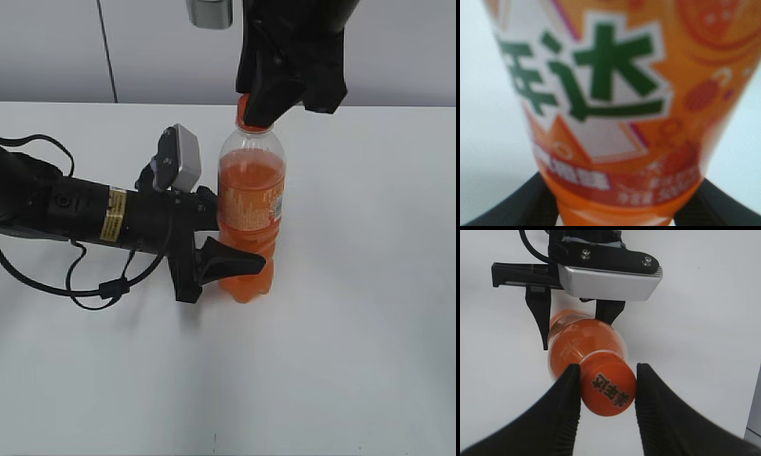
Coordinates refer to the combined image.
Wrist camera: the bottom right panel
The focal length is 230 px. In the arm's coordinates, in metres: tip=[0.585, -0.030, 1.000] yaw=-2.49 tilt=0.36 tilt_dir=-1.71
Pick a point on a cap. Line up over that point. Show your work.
Cap: at (608, 389)
Spot straight below the gripper: (609, 382)
Gap right in the picture ≈ -0.003 m
Gap up in the picture ≈ 0.000 m
Picture right, in the arm's axes = (cos(yaw), sin(yaw)) = (cos(-2.49), sin(-2.49)) = (-0.795, -0.606)
Picture up, in the arm's axes = (-sin(yaw), cos(yaw)) = (0.606, -0.795)
Move = gap right × picture right + gap up × picture up = -0.003 × (-0.795, -0.606) + 0.000 × (0.606, -0.795) = (0.002, 0.002) m
Target = tip + move = (0.585, -0.030) + (0.002, 0.002) = (0.587, -0.028) m
Length of the move = √(0.002² + 0.002²) = 0.003 m
Lined up before the move (within 0.02 m)? 0.003 < 0.02, so yes
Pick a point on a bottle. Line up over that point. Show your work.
Bottle: at (582, 343)
Spot straight below the gripper: (609, 382)
Gap right in the picture ≈ -0.008 m
Gap up in the picture ≈ 0.015 m
Picture right, in the arm's axes = (cos(yaw), sin(yaw)) = (cos(-2.49), sin(-2.49)) = (-0.795, -0.606)
Picture up, in the arm's axes = (-sin(yaw), cos(yaw)) = (0.606, -0.795)
Move = gap right × picture right + gap up × picture up = -0.008 × (-0.795, -0.606) + 0.015 × (0.606, -0.795) = (0.015, -0.007) m
Target = tip + move = (0.585, -0.030) + (0.015, -0.007) = (0.600, -0.037) m
Length of the move = √(0.015² + (-0.007)²) = 0.017 m
Lined up before the move (within 0.02 m)? 0.017 < 0.02, so yes
